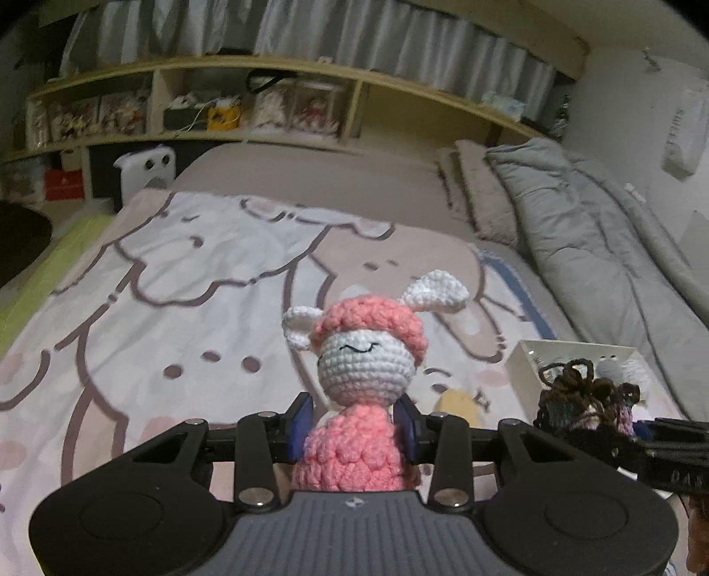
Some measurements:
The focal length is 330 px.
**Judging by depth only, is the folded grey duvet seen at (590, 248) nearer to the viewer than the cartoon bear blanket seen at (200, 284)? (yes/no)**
No.

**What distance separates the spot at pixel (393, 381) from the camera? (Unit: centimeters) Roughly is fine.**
~13 cm.

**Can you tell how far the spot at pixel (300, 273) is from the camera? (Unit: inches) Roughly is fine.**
~18 in.

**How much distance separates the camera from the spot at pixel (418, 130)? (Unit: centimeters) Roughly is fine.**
~121 cm.

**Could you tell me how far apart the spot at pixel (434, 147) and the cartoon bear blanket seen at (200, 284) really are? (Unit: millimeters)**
~1237 mm.

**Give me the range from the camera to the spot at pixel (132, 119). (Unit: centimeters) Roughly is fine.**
~85 cm.

